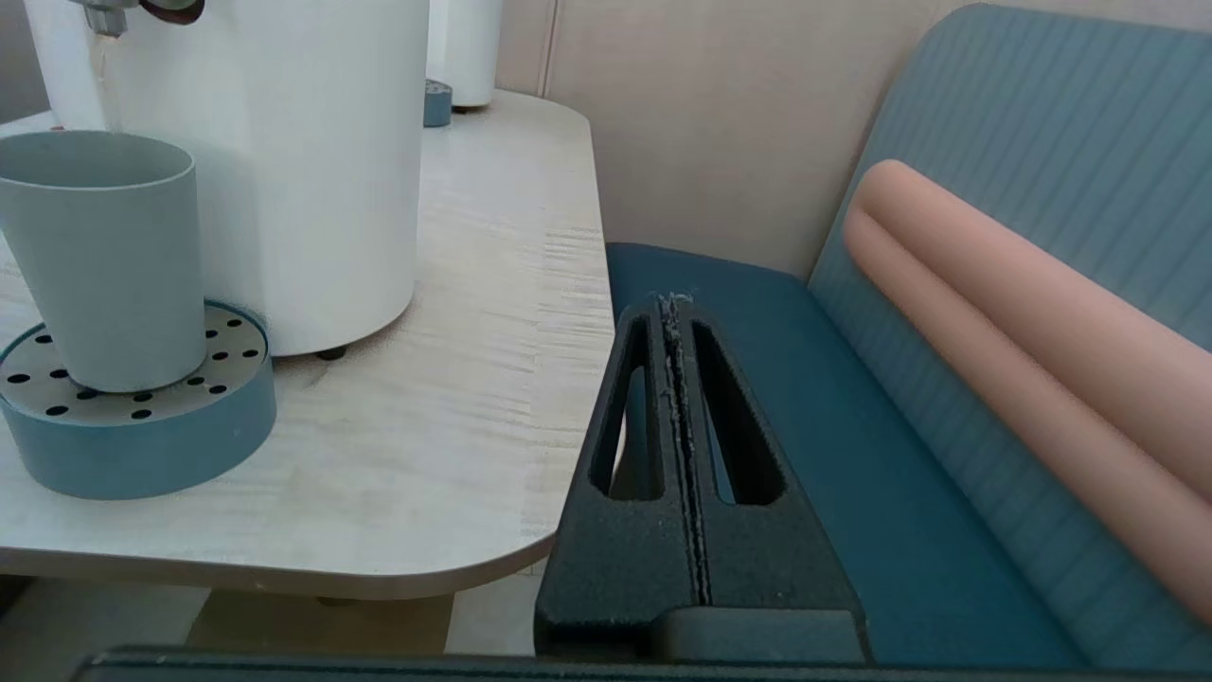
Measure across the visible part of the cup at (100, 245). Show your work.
Real span ~ 12.5 cm
Opposite edges: (93, 131), (110, 392)
Apparent span = sqrt((110 - 93)**2 + (392 - 131)**2) = 262 px
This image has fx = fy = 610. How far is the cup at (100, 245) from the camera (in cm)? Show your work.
Depth = focal length * real span / apparent span = 610 * 12.5 / 262 = 29.1 cm
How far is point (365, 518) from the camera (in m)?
0.31
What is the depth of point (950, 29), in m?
1.13
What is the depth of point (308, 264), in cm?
37.4
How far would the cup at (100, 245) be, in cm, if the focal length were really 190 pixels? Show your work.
Depth = focal length * real span / apparent span = 190 * 12.5 / 262 = 9.1 cm
